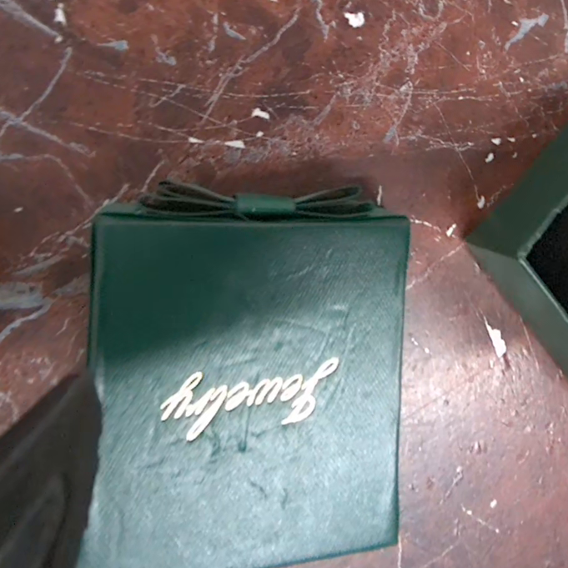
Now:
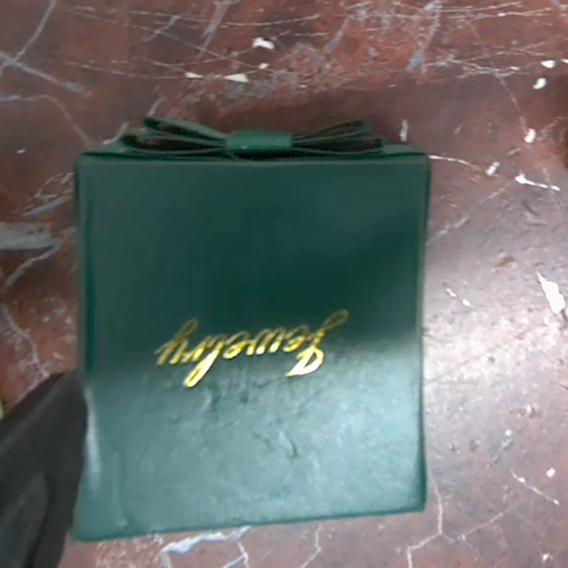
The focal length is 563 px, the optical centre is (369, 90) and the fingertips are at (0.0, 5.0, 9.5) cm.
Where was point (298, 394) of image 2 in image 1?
[291, 441]
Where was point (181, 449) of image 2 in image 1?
[180, 503]
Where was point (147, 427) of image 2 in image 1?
[148, 483]
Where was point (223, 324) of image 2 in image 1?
[226, 377]
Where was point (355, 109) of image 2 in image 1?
[339, 176]
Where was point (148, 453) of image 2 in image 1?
[148, 509]
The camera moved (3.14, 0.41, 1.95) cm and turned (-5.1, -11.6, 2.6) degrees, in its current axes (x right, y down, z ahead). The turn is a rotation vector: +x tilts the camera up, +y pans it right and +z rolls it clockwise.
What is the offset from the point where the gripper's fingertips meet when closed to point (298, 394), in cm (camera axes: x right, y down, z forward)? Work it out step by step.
Same point in image 1: (291, 441)
Lens distortion: small
With the camera's turn undone = (291, 441) rotated by (5.1, 11.6, -2.6) degrees = (421, 374)
Parallax in x = 421 - 298 = 123 px
Pixels from centre = 421 - 369 = 52 px
Depth = (focal length * move right - pixels from centre * move ahead) / parallax = (563 * 3.14 - 52 * 1.95) / 123 = (1767.82 - 101.4) / 123 = 1666.42 / 123 = 13.5 cm
Right of the camera: about -1.7 cm
Down from the camera: about 6.8 cm
From the fingertips = (right, down, depth) - fingertips = (-1.7, 6.8, 13.5) - (0.0, 5.0, 9.5) = (-1.7, 1.8, 4.0) cm
Between the fingers? no
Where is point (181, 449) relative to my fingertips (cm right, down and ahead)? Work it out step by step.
Same point in image 1: (180, 503)
Lens distortion: small
With the camera's turn undone = (180, 503) rotated by (5.1, 11.6, -2.6) degrees = (323, 421)
Parallax in x = 323 - 181 = 142 px
Pixels from centre = 323 - 369 = -46 px
Depth = (focal length * move right - pixels from centre * move ahead) / parallax = (563 * 3.14 - (-46) * 1.95) / 142 = (1767.82 - (-89.7)) / 142 = 1857.52 / 142 = 13.1 cm
Right of the camera: about -4.4 cm
Down from the camera: about 7.9 cm
From the fingertips = (right, down, depth) - fingertips = (-4.4, 7.9, 13.1) - (0.0, 5.0, 9.5) = (-4.4, 2.9, 3.6) cm
Between the fingers? no
